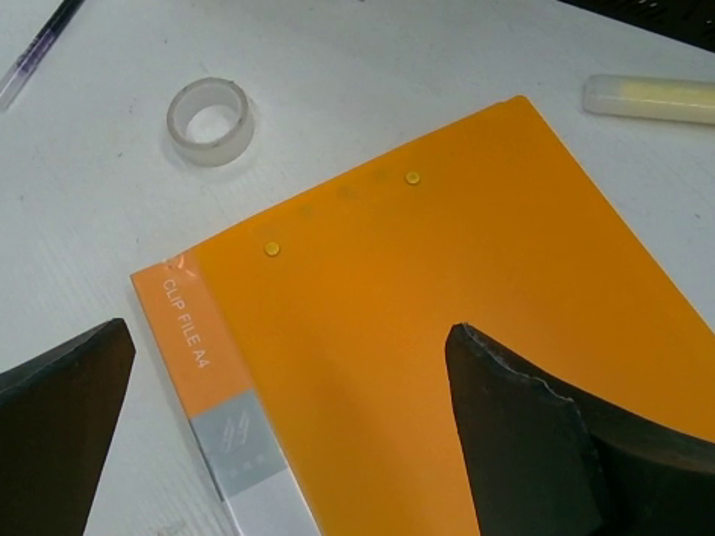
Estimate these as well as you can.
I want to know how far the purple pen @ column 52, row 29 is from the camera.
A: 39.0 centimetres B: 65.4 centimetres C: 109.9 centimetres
A
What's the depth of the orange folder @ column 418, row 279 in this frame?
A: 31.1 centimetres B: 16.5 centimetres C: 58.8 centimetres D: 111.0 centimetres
A
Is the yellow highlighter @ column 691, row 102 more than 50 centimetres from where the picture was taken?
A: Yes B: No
B
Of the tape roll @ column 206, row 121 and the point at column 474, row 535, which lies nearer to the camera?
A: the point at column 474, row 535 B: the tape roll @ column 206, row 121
A
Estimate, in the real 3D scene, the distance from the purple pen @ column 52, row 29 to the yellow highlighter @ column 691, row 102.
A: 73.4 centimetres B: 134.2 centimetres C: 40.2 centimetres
C
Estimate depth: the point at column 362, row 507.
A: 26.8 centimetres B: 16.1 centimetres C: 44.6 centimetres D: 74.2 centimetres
A
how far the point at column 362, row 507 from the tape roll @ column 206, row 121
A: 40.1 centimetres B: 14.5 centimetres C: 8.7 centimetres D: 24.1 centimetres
D
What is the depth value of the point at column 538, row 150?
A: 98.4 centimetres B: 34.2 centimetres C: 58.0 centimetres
B
